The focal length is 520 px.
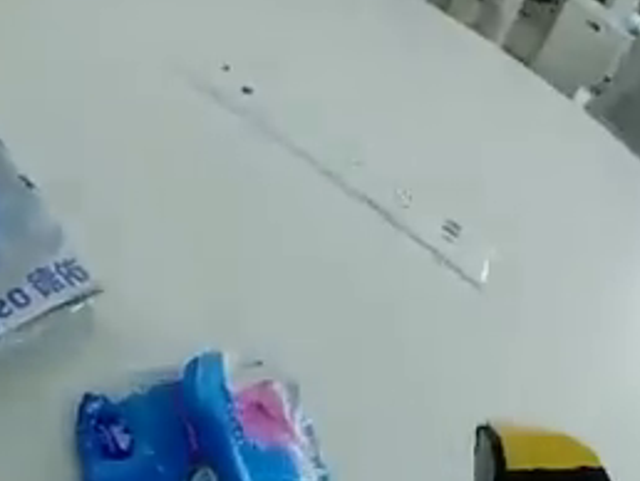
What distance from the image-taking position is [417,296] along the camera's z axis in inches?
13.16

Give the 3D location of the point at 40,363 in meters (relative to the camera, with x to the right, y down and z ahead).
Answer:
(-0.119, 0.057, 0.203)

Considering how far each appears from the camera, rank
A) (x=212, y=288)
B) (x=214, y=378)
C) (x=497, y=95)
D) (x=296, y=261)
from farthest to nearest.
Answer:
(x=497, y=95), (x=296, y=261), (x=212, y=288), (x=214, y=378)

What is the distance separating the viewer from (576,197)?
0.56 m

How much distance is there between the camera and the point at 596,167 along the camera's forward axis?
65.3 cm

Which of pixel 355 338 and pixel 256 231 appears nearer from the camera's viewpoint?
pixel 355 338

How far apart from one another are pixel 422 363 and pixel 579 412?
0.462ft

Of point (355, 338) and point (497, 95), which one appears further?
point (497, 95)

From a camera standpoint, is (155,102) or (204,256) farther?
(155,102)

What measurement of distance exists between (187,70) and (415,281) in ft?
0.80

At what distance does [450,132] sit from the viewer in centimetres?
51.3

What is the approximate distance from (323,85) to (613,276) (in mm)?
348

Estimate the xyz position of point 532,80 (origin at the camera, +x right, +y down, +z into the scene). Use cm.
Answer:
(36.2, -24.7, 78.9)

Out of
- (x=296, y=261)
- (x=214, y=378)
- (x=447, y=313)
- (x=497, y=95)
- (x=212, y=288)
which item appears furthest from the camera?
(x=497, y=95)

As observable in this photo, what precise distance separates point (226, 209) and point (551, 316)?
26.4 cm

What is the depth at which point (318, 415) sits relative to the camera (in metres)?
0.25

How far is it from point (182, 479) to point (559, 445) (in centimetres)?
14.0

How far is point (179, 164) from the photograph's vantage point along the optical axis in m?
0.33

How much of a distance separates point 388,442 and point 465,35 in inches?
28.42

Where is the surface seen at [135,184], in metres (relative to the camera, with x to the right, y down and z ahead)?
(-0.110, -0.033, 0.298)

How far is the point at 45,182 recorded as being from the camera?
0.27 m

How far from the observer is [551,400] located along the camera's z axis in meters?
0.32

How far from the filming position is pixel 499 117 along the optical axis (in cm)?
60.5
